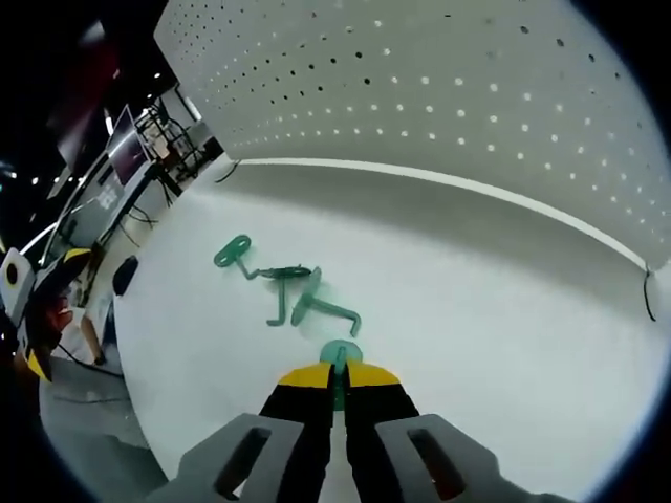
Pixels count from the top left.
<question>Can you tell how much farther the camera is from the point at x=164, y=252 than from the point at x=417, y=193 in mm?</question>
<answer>about 114mm</answer>
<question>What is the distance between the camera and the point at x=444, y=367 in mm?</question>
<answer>about 108mm</answer>
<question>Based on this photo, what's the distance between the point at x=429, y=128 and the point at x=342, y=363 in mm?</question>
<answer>about 186mm</answer>
